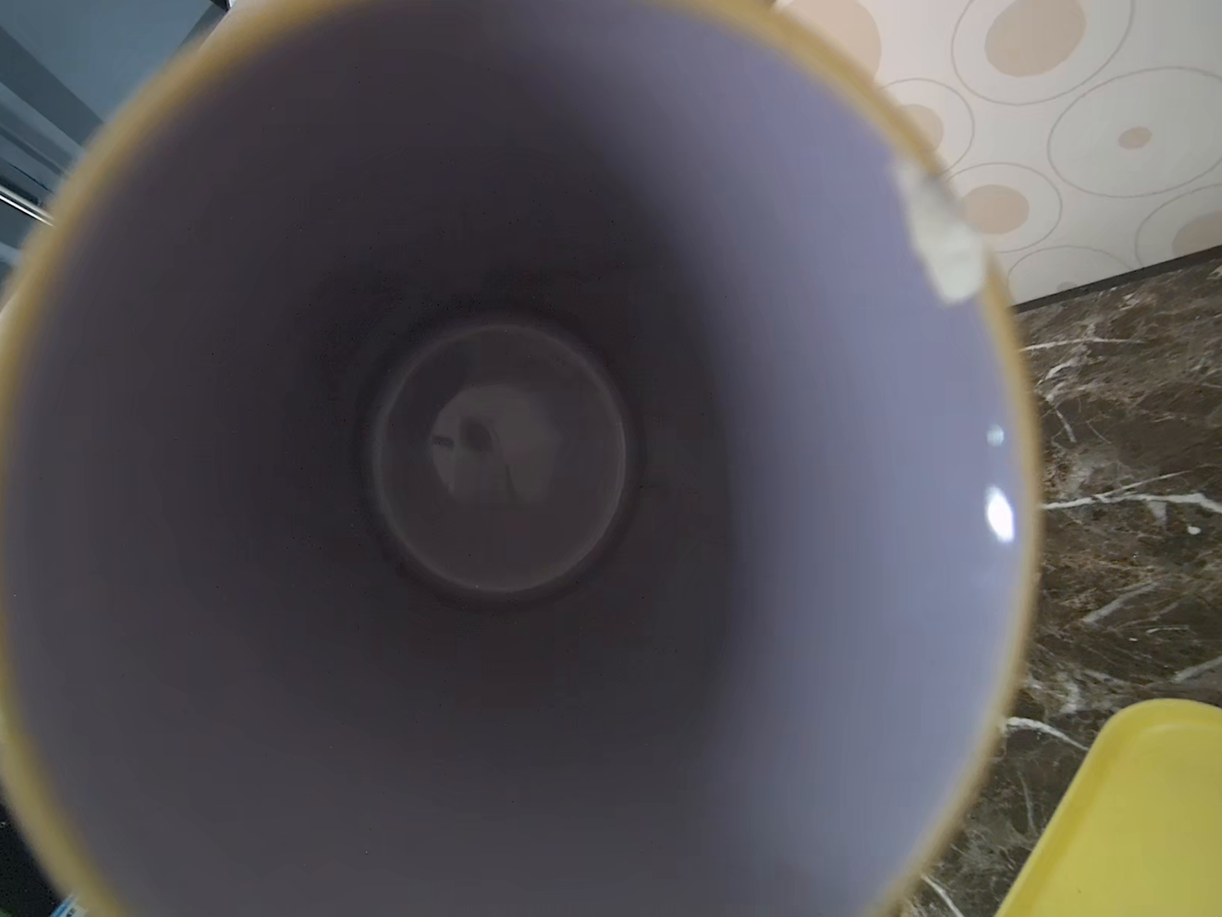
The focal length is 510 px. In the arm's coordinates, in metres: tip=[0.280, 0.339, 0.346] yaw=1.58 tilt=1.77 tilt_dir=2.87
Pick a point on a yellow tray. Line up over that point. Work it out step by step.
Yellow tray: pixel (1137, 816)
Spot straight below the gripper: below the picture
Gap right in the picture ≈ 0.065 m
Gap up in the picture ≈ 0.147 m
Picture right, in the arm's axes = (cos(yaw), sin(yaw)) = (cos(1.58), sin(1.58)) = (-0.009, 1.000)
Picture up, in the arm's axes = (-sin(yaw), cos(yaw)) = (-1.000, -0.009)
Move = gap right × picture right + gap up × picture up = 0.065 × (-0.009, 1.000) + 0.147 × (-1.000, -0.009) = (-0.148, 0.064) m
New position = tip + move = (0.280, 0.339) + (-0.148, 0.064) = (0.132, 0.403) m
Distance to move = √((-0.148)² + 0.064²) = 0.161 m
Lined up to begin with (within 0.02 m)? 0.161 ≥ 0.02, so no
